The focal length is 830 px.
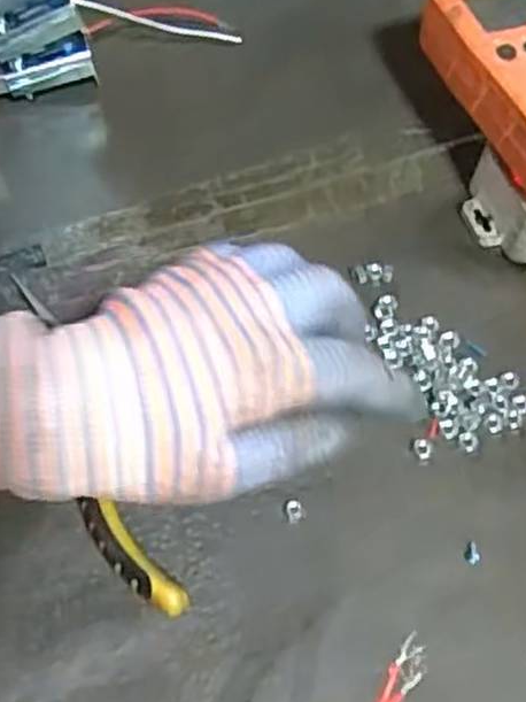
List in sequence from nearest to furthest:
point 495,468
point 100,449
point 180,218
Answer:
point 100,449, point 495,468, point 180,218

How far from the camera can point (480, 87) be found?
1.230ft

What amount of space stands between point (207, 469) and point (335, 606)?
0.081 m

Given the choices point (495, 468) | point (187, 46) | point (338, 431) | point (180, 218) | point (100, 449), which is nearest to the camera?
point (100, 449)

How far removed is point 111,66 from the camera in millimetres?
444

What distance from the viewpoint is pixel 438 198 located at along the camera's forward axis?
0.410m

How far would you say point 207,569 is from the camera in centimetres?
30.8

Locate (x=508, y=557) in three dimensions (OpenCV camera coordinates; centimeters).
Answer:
(9.4, 7.9, 31.7)

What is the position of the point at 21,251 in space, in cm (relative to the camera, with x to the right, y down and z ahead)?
(-11.1, -4.6, 38.1)

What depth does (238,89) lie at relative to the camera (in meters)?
0.451

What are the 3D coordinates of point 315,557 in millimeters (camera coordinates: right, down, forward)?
(20, 78, 313)

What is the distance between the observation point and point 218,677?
28.9cm

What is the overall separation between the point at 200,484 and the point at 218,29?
290 mm

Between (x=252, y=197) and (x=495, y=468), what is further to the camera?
(x=252, y=197)

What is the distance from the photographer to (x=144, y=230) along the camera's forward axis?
0.392 metres

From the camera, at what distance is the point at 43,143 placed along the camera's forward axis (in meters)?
0.419

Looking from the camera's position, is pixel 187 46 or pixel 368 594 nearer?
pixel 368 594

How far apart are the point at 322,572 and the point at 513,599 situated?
72mm

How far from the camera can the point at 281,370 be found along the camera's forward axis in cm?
26.2

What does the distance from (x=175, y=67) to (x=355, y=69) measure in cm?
10.0

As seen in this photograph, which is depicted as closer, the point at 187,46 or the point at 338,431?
the point at 338,431

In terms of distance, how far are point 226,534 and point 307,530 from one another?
1.22 inches

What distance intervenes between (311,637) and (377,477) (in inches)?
2.68
